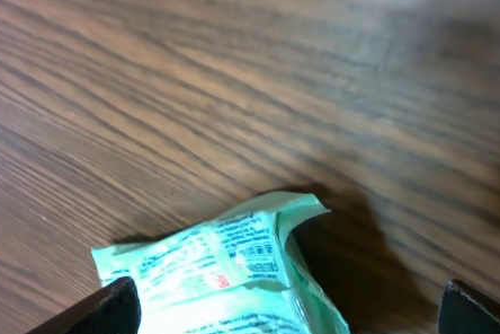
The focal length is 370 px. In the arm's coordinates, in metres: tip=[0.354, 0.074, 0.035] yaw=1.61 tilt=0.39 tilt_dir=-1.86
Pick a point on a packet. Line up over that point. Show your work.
Packet: at (229, 291)
Where the gripper would land: (330, 227)
Gap right in the image ≈ -0.030 m
Gap up in the image ≈ -0.021 m
Image right, in the arm's axes = (cos(yaw), sin(yaw)) = (cos(1.61), sin(1.61)) = (-0.039, 0.999)
Image up, in the arm's axes = (-sin(yaw), cos(yaw)) = (-0.999, -0.039)
Move = gap right × image right + gap up × image up = -0.030 × (-0.039, 0.999) + (-0.021) × (-0.999, -0.039) = (0.022, -0.029) m
New position = tip + move = (0.354, 0.074) + (0.022, -0.029) = (0.376, 0.045) m
Distance to move = √(0.022² + (-0.029)²) = 0.036 m
Lined up to begin with (within 0.02 m)? 0.036 ≥ 0.02, so no
